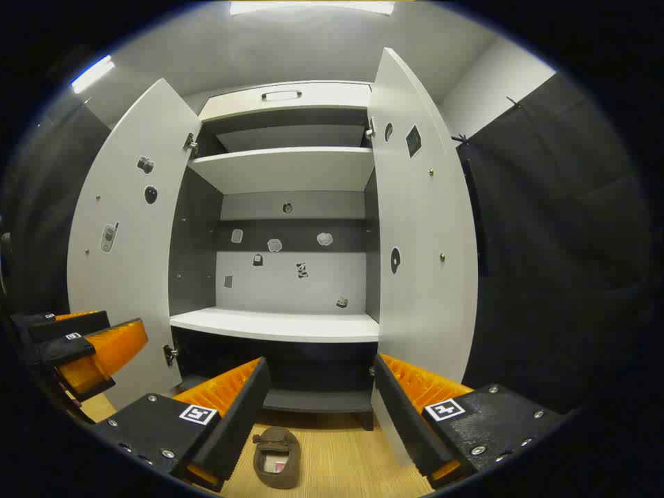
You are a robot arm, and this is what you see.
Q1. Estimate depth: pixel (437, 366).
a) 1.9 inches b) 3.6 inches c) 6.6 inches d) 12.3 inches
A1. c

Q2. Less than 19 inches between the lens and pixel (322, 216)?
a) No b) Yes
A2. a

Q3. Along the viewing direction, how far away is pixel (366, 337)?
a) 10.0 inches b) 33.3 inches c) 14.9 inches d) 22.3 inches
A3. c

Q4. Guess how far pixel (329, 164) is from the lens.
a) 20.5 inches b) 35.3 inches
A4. a

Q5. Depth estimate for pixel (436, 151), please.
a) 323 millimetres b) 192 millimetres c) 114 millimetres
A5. b

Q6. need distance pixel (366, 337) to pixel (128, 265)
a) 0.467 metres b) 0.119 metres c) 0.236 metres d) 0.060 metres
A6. a

